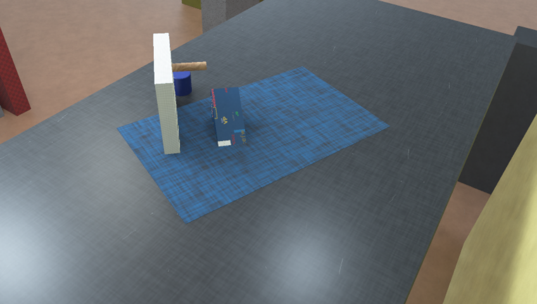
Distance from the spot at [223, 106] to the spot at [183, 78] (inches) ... 5 in
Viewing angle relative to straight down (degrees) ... 49 degrees
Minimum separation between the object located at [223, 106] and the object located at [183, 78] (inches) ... 4 in
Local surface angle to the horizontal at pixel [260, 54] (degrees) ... 0 degrees
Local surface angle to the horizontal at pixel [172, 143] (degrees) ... 90 degrees
